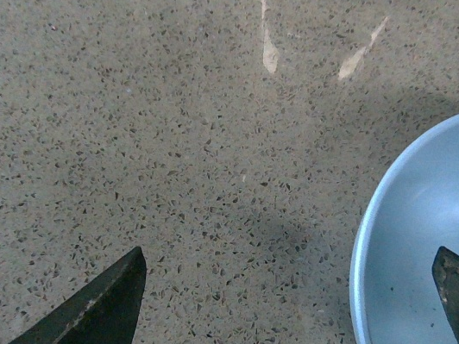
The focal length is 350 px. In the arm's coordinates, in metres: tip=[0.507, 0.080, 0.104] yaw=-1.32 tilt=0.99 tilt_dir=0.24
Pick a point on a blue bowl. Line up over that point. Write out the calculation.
Blue bowl: pixel (454, 192)
Where the gripper would land: (269, 291)
Offset right in the image: about 0.083 m
Offset up in the image: about 0.042 m
Image right, in the arm's axes = (cos(yaw), sin(yaw)) = (cos(-1.32), sin(-1.32)) = (0.248, -0.969)
Image up, in the arm's axes = (-sin(yaw), cos(yaw)) = (0.969, 0.248)
Move = offset right * image right + offset up * image up = 0.083 * (0.248, -0.969) + 0.042 * (0.969, 0.248) = (0.061, -0.070) m
Goal = tip + move = (0.507, 0.080) + (0.061, -0.070) = (0.568, 0.010) m
Length of the move = sqrt(0.061^2 + (-0.070)^2) = 0.093 m
Already lined up (within 0.02 m)? 0.093 >= 0.02, so no
